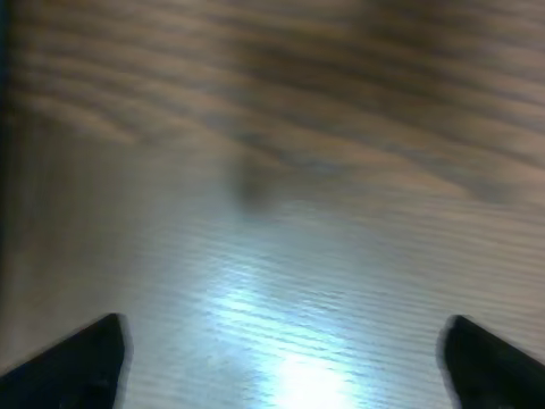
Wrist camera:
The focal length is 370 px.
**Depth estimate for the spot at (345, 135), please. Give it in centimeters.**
17.1 centimeters

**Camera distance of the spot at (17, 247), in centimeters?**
19.5 centimeters

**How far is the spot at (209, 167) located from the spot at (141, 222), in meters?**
0.045 meters

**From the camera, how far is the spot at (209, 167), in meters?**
0.180 meters

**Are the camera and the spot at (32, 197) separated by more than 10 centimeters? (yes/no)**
yes

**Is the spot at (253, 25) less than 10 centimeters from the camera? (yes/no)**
no

